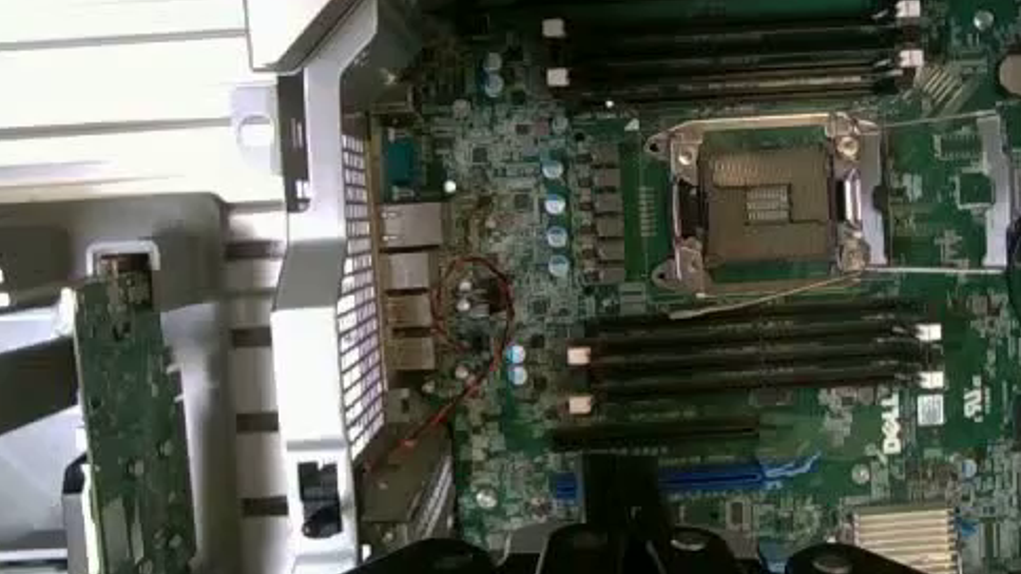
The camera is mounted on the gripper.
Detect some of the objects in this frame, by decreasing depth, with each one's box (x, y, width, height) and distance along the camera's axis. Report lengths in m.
1. black memory slot: [593, 359, 327, 48]; 0.363 m
2. black memory slot: [586, 338, 342, 50]; 0.362 m
3. black memory slot: [584, 298, 342, 40]; 0.362 m
4. black memory slot: [582, 314, 338, 45]; 0.362 m
5. black memory slot: [548, 416, 211, 36]; 0.361 m
6. black memory slot: [578, 76, 319, 30]; 0.359 m
7. black memory slot: [574, 61, 320, 32]; 0.358 m
8. black memory slot: [576, 19, 333, 34]; 0.357 m
9. black memory slot: [574, 49, 318, 35]; 0.355 m

